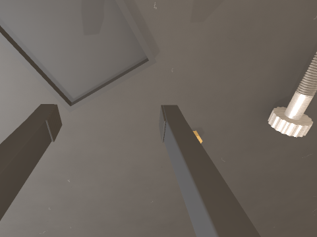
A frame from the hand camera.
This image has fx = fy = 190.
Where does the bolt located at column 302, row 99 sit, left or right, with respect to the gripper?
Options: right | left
right
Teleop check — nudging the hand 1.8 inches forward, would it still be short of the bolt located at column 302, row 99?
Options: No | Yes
Yes
